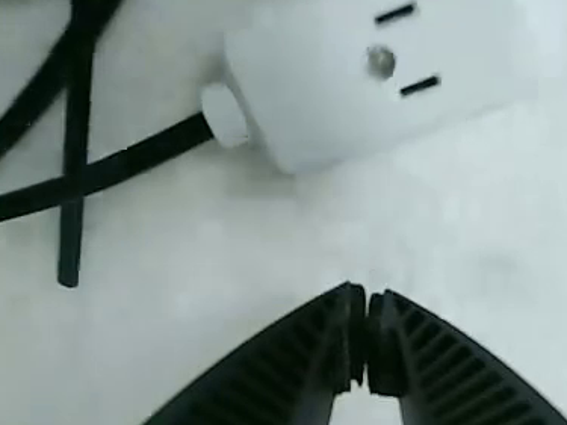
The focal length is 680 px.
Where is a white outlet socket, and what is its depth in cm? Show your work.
Position in the image: (324, 94)
Opposite edges: (240, 100), (516, 2)
Apparent size = sqrt((516 - 240)^2 + (100 - 2)^2) = 293 px
Physical size ≈ 5.1 cm
Distance = focal length * physical size / apparent size = 680 * 5.1 / 293 = 11.8 cm
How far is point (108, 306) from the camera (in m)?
0.160
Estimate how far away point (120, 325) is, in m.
0.161
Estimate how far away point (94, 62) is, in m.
0.140
